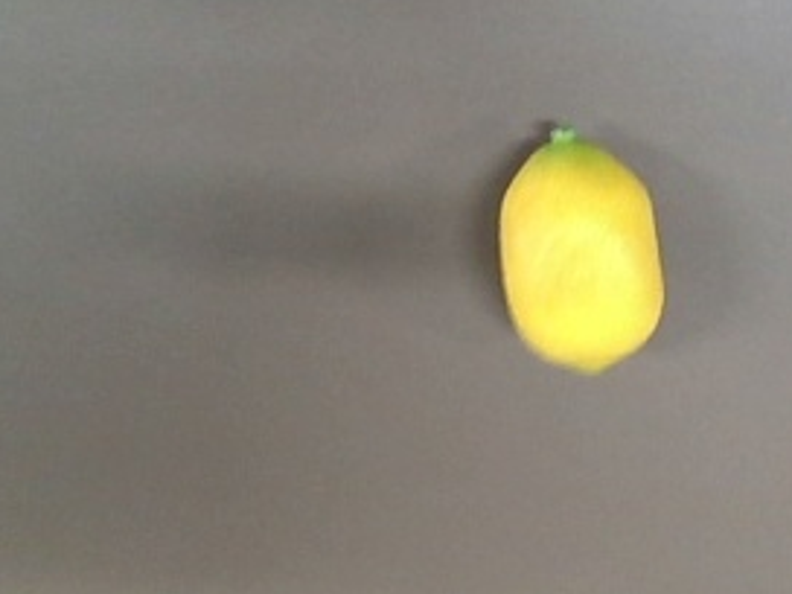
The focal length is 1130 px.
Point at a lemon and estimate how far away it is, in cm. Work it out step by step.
Location: (580, 254)
Opposite edges: (582, 141), (582, 371)
Span in pixels = 371 − 141 = 230 px
Physical span ≈ 8.6 cm
Depth = focal length × physical span ÷ span in pixels = 1130 × 8.6 ÷ 230 = 42.3 cm
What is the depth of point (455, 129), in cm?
45.3
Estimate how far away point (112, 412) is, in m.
0.50
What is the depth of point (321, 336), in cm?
48.3
